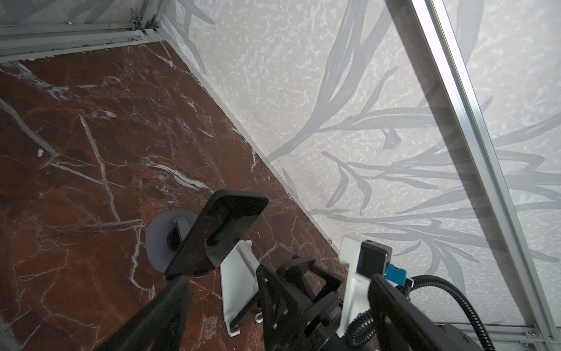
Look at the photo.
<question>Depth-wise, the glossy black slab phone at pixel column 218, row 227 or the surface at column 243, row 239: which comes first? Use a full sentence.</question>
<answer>Checking the glossy black slab phone at pixel column 218, row 227 against the surface at column 243, row 239, the one with less depth is the glossy black slab phone at pixel column 218, row 227.</answer>
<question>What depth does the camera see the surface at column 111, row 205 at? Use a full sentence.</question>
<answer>The surface at column 111, row 205 lies at roughly 24.9cm from the camera.</answer>
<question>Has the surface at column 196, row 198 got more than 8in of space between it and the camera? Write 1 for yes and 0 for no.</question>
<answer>1</answer>
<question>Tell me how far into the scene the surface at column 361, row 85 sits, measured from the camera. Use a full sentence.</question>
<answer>The surface at column 361, row 85 is at a depth of 38.3cm.</answer>
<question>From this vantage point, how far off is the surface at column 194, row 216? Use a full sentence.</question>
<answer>Along the camera's viewing axis, the surface at column 194, row 216 is 32.2cm out.</answer>
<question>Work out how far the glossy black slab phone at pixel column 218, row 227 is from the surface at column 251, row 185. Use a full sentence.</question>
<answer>The vector from the glossy black slab phone at pixel column 218, row 227 to the surface at column 251, row 185 has a length of 23.1cm.</answer>
